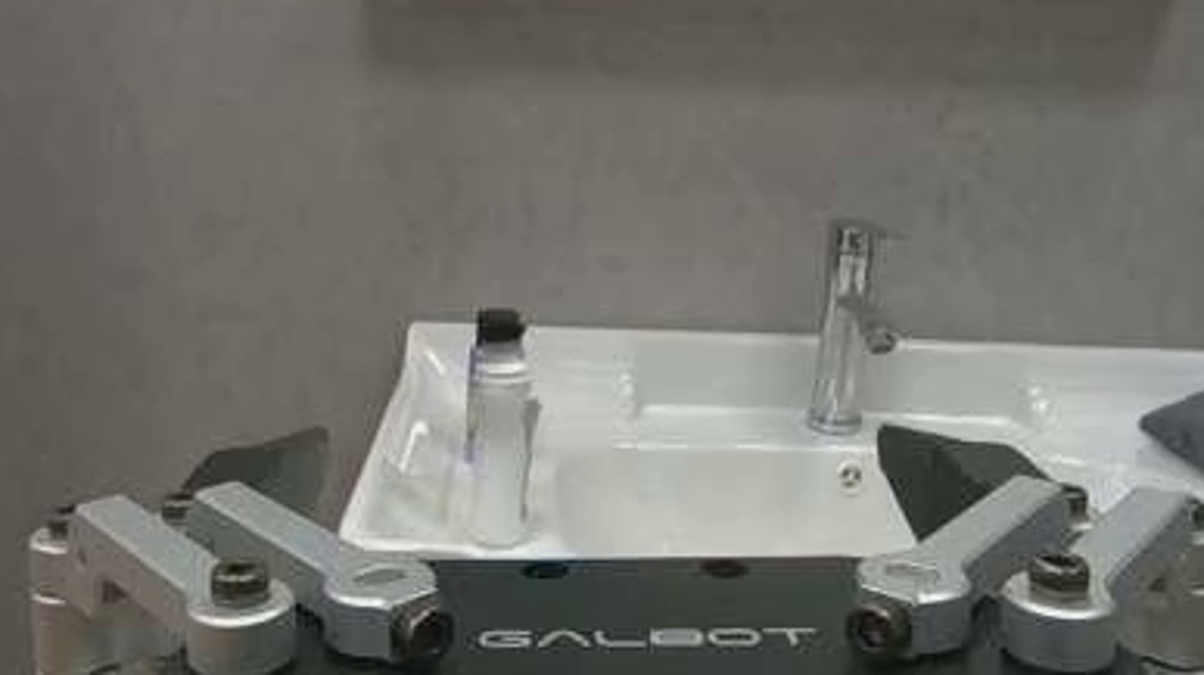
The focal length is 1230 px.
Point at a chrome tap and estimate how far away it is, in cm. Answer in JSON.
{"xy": [854, 340], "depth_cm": 108.7}
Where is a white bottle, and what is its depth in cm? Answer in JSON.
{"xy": [499, 371], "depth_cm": 79.7}
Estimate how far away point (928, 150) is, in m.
1.158
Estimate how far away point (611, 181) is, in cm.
115.5
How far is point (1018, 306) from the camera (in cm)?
117.7
